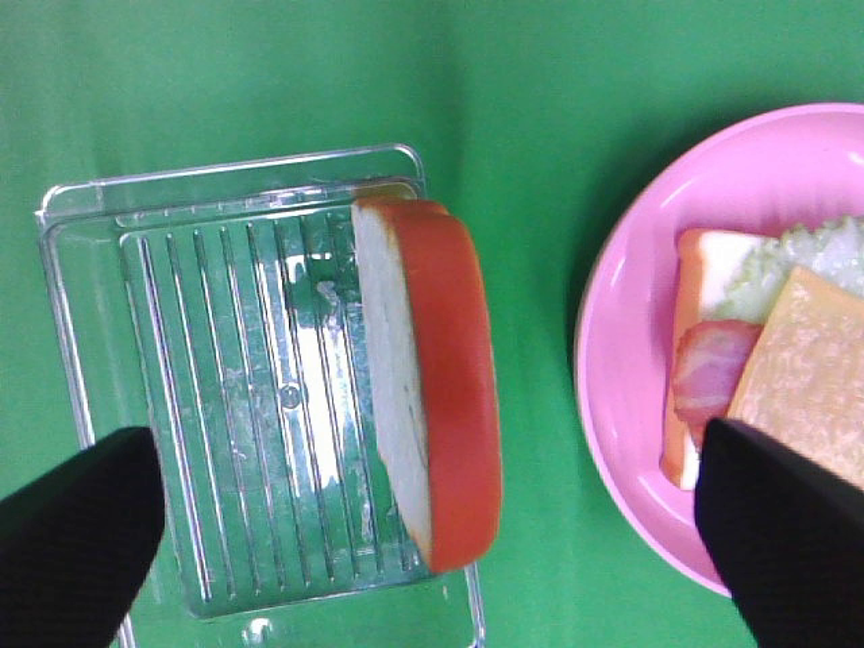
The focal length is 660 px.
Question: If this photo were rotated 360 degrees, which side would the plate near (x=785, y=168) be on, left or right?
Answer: right

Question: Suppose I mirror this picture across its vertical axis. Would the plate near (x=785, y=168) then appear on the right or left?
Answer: left

